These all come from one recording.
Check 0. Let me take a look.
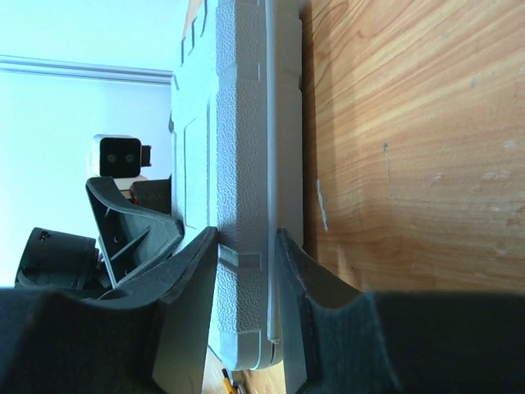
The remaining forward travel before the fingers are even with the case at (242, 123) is 3.8 cm.
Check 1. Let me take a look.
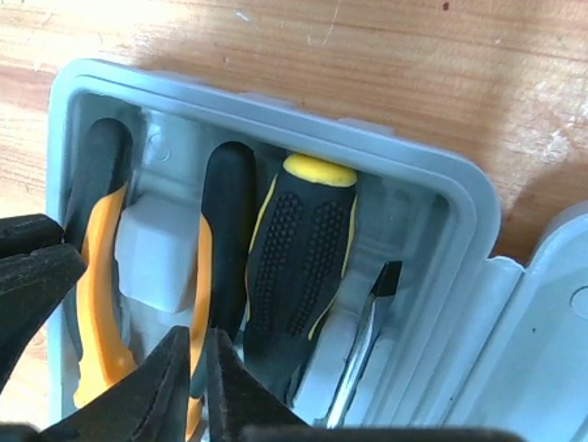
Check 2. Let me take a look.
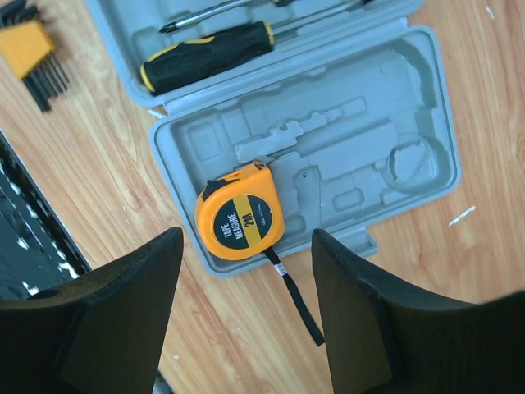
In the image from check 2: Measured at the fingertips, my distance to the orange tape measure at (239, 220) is 6.2 cm.
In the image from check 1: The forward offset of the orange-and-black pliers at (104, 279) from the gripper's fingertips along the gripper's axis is 2.0 cm.
